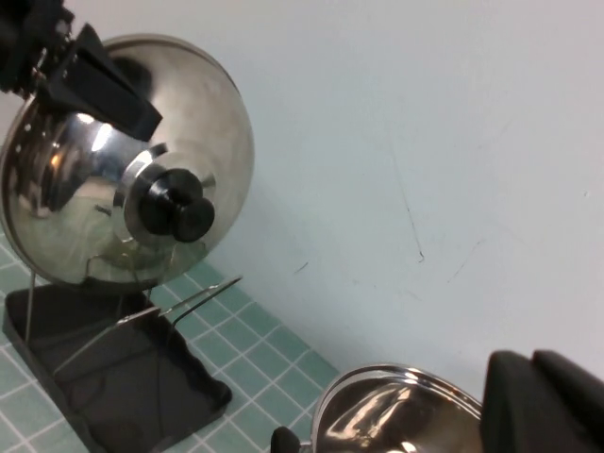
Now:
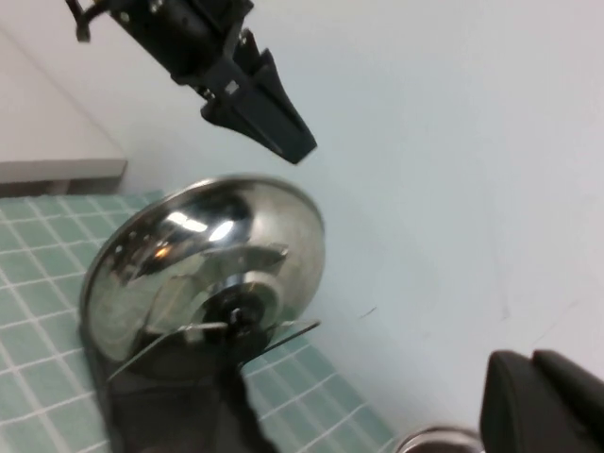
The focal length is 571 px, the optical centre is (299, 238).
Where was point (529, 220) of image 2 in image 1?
[434, 172]
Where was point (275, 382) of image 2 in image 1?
[219, 342]
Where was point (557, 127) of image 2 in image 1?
[451, 83]
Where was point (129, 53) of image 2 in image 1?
hidden
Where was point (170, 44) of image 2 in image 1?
moved
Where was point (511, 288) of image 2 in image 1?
[424, 235]
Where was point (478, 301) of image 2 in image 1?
[397, 249]
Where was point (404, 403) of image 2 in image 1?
[342, 346]
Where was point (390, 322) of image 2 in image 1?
[322, 274]
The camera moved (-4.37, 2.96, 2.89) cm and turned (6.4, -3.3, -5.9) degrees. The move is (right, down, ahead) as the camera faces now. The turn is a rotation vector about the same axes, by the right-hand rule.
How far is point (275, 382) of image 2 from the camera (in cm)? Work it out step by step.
In image 1: (219, 342)
Lens distortion: small
Without the rotation = (219, 342) rotated by (-6.4, 3.3, 5.9) degrees = (237, 401)
Shift in x = 237 - 275 = -38 px
Pixels from centre = 237 - 299 = -62 px
Depth = (focal length * move right - pixels from centre * move ahead) / shift = (571 * (-4.37) - (-62) * 2.89) / (-38) = (-2495.27 - (-179.18)) / (-38) = -2316.09 / (-38) = 60.9 cm
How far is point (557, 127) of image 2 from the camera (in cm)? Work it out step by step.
In image 1: (451, 83)
Lens distortion: small
Without the rotation = (451, 83) rotated by (-6.4, 3.3, 5.9) degrees = (495, 165)
Shift in x = 495 - 557 = -62 px
Pixels from centre = 495 - 299 = 196 px
Depth = (focal length * move right - pixels from centre * move ahead) / shift = (571 * (-4.37) - 196 * 2.89) / (-62) = (-2495.27 - 566.44) / (-62) = -3061.71 / (-62) = 49.4 cm
